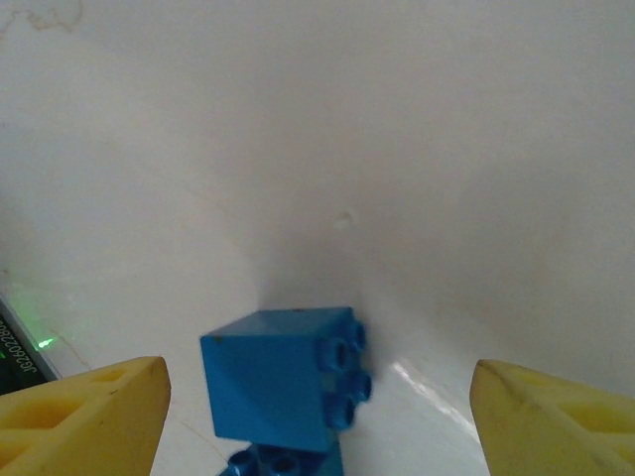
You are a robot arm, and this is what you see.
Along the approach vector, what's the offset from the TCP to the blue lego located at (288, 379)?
7 millimetres.

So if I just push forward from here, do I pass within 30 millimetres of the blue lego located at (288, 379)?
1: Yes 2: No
1

